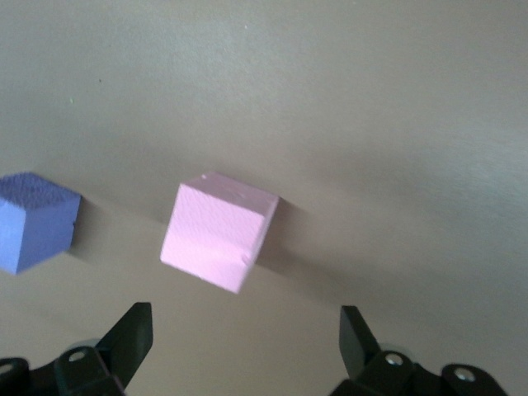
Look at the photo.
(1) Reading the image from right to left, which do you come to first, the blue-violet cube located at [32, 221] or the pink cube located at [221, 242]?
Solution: the pink cube
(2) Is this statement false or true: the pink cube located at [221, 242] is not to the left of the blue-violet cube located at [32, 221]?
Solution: true
